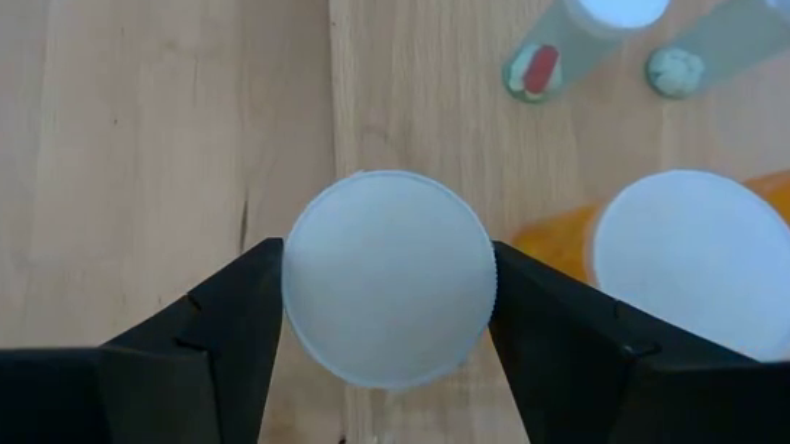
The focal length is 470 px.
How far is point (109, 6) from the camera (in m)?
0.23
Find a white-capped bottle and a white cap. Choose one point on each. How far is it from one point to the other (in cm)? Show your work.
White-capped bottle: pixel (609, 3), depth: about 12.3 cm
White cap: pixel (388, 279), depth: about 9.6 cm
Gap in the image plane: about 9.2 cm
Depth gap = 12.3 - 9.6 = 2.7 cm
Straight-line distance = sqrt(gap in the image plane^2 + depth gap^2) = sqrt(9.2^2 + 2.7^2) = 9.6 cm
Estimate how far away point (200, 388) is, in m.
0.06
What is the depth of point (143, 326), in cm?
6.8
